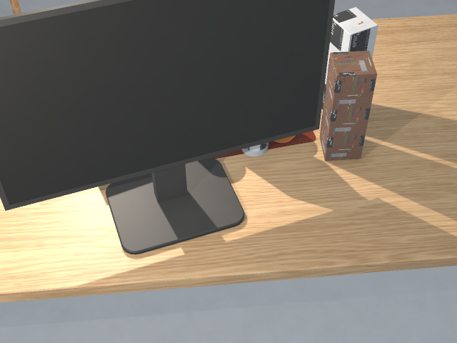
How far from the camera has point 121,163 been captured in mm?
1074

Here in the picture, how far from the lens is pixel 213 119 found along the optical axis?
42.42 inches

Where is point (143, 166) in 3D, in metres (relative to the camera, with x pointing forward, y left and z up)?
(1.097, 0.140, 0.008)

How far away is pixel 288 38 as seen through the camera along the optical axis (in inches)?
39.89

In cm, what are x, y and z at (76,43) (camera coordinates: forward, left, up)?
(89.1, 20.3, 17.0)

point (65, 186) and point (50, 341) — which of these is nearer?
point (65, 186)

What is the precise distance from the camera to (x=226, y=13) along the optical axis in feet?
3.09

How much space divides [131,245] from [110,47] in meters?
0.36

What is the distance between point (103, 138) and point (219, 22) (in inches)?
9.93

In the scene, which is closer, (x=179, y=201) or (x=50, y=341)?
(x=179, y=201)

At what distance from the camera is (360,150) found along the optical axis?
1254 millimetres

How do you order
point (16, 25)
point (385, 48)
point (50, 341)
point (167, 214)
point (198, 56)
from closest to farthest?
point (16, 25) → point (198, 56) → point (167, 214) → point (385, 48) → point (50, 341)

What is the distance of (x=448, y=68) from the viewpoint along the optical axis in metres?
1.46

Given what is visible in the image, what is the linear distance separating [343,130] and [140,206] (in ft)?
1.28

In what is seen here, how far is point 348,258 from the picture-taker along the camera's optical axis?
1116mm

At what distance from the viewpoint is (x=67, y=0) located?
3.13m

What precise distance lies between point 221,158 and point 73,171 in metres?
0.32
